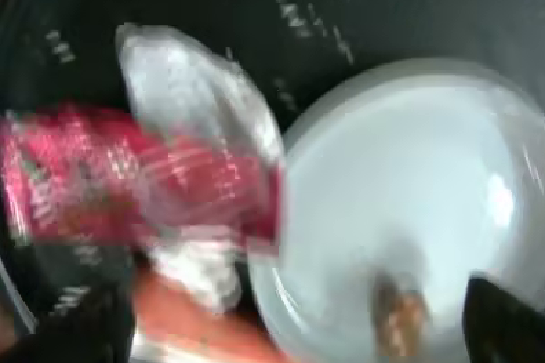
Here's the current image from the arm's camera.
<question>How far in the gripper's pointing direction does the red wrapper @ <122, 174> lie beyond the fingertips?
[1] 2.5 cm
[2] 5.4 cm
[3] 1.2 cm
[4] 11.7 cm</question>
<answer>4</answer>
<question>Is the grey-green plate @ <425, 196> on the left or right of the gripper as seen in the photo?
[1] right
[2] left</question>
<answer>1</answer>
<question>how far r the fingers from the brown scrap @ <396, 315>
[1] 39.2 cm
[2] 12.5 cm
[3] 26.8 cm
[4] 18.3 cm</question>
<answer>4</answer>
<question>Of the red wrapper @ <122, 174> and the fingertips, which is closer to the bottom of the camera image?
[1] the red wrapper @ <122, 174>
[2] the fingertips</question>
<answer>2</answer>
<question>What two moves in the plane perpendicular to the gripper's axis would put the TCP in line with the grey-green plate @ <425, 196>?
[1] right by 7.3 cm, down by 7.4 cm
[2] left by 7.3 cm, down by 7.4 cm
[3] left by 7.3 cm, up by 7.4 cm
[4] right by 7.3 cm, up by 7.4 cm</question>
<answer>1</answer>
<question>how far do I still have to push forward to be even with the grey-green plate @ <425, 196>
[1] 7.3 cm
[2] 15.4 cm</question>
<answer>2</answer>
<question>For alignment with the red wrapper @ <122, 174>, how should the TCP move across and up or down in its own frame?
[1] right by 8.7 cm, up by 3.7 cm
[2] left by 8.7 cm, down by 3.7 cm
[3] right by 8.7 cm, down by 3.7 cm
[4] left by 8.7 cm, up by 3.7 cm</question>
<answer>2</answer>
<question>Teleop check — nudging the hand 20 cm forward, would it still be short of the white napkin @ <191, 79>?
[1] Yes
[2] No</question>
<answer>2</answer>
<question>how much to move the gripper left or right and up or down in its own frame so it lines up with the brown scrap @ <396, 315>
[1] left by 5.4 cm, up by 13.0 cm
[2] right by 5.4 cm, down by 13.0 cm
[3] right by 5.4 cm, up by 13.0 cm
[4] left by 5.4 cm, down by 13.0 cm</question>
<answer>2</answer>
